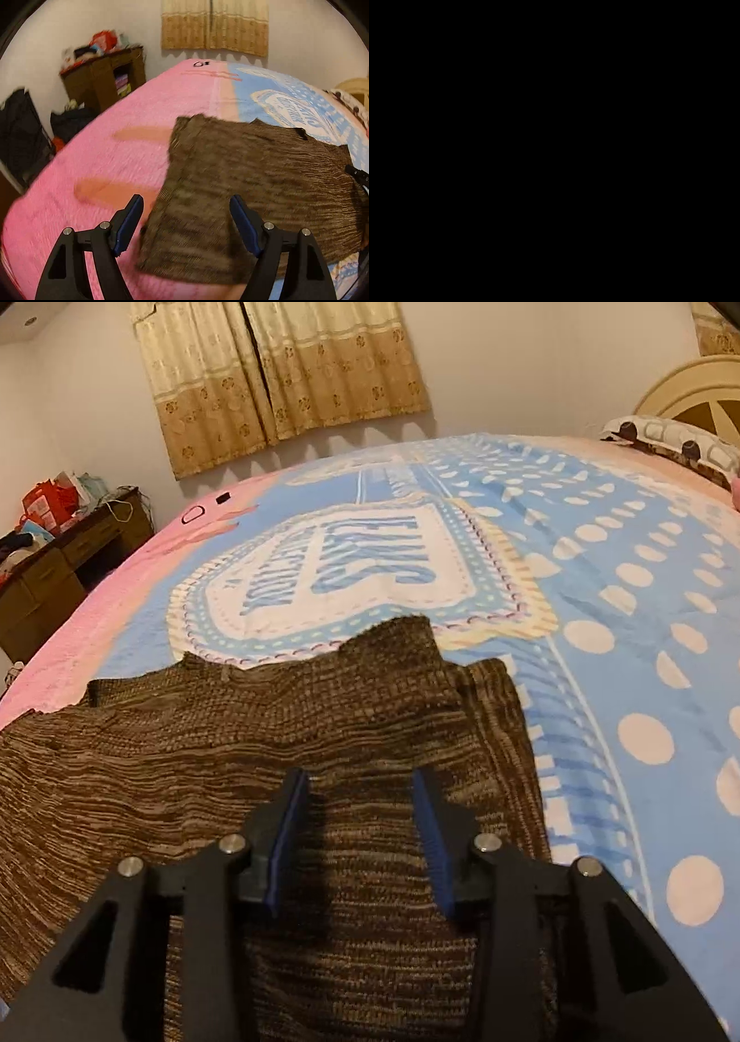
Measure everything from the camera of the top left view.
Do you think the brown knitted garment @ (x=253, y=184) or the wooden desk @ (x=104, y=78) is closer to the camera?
The brown knitted garment is in front.
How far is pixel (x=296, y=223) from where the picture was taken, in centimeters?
Its depth is about 11.3 centimeters.
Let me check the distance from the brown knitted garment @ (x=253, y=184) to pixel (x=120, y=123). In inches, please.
Best guess: 10.1 inches.
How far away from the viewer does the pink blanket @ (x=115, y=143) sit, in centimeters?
About 21.6 centimeters from the camera.
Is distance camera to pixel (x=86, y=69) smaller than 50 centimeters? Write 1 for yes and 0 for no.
0
